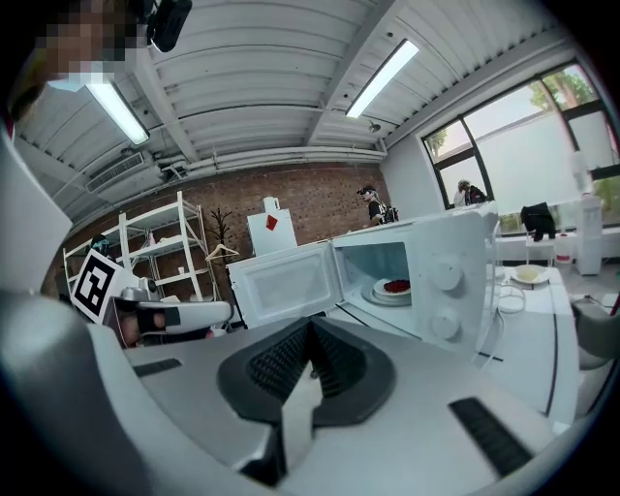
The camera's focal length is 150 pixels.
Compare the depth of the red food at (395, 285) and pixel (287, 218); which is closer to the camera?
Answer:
the red food at (395, 285)
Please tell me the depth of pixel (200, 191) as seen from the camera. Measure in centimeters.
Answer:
180.0 centimeters
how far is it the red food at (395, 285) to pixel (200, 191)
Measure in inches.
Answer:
100.0 inches
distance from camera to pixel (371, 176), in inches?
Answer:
104.7 inches
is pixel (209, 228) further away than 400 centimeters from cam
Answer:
no
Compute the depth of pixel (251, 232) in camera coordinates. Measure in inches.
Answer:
59.0 inches
